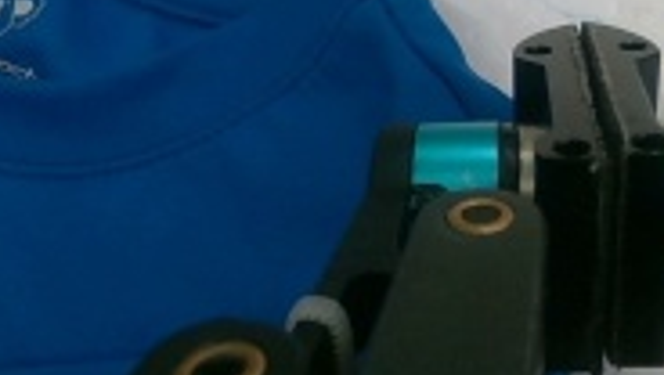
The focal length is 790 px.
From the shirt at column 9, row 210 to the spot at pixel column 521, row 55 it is 86 millimetres.
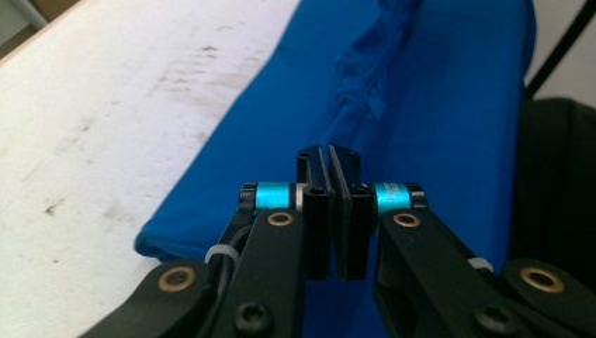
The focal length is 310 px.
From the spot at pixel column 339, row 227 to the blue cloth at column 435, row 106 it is 137 millimetres.
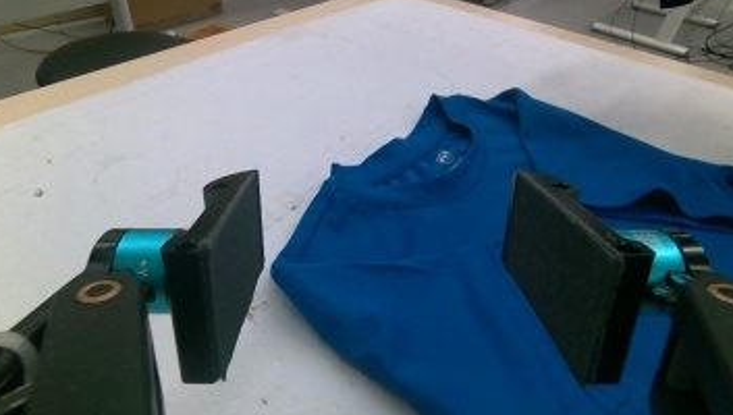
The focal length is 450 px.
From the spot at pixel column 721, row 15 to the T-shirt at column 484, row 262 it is 3537 millimetres.
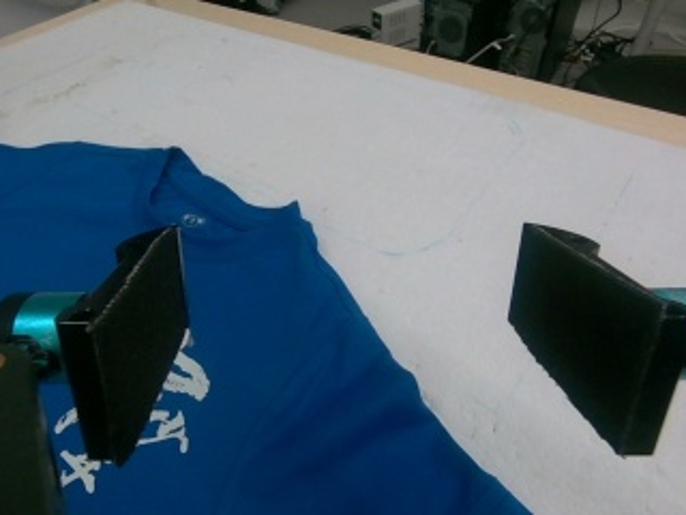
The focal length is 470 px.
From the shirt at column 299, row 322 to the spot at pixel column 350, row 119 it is 207 millimetres.
